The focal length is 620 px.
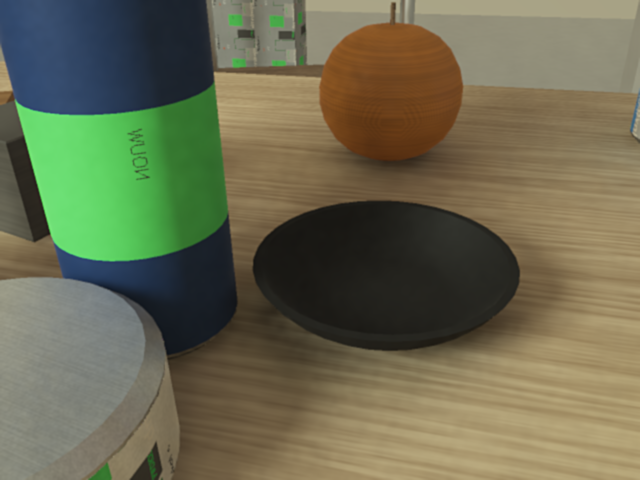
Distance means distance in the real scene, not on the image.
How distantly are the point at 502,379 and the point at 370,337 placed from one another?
0.144 feet

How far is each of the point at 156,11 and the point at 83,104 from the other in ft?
0.092

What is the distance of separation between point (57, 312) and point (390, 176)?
192 millimetres

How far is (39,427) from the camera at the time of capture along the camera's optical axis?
0.406 ft

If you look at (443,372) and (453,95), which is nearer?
(443,372)

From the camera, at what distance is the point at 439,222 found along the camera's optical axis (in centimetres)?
23.6

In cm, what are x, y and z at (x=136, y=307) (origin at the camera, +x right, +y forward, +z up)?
(-4.8, 16.2, -1.8)

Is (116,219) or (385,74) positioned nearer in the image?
(116,219)

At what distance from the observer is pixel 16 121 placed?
259mm

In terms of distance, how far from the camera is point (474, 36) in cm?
355.8

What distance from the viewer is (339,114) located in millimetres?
303

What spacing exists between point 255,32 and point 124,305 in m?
1.302

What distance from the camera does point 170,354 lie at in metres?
0.188

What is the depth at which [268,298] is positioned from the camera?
189 millimetres

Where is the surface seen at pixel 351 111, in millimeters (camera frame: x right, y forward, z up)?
(15, 297, 61)

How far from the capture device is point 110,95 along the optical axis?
0.485 ft

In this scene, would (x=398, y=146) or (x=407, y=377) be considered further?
(x=398, y=146)
